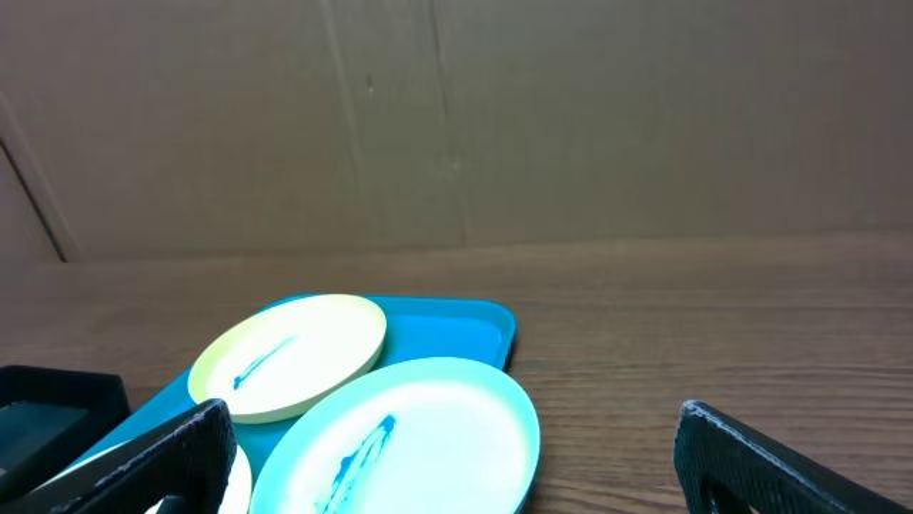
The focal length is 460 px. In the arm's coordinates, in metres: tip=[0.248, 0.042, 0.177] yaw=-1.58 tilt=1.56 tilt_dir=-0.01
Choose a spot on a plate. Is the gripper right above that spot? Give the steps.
Plate: pixel (417, 443)
Spot straight below the gripper: below the image
Error right in the image ~ -0.053 m
Error up in the image ~ 0.169 m
Image right, in the arm's axes = (cos(yaw), sin(yaw)) = (cos(-1.58), sin(-1.58)) = (-0.009, -1.000)
Image up, in the arm's axes = (-sin(yaw), cos(yaw)) = (1.000, -0.009)
Move = error right * image right + error up * image up = -0.053 * (-0.009, -1.000) + 0.169 * (1.000, -0.009) = (0.169, 0.051) m
Goal = tip + move = (0.248, 0.042) + (0.169, 0.051) = (0.417, 0.093) m
Distance to move = sqrt(0.169**2 + 0.051**2) = 0.177 m
Lined up (within 0.02 m)? 0.177 >= 0.02, so no
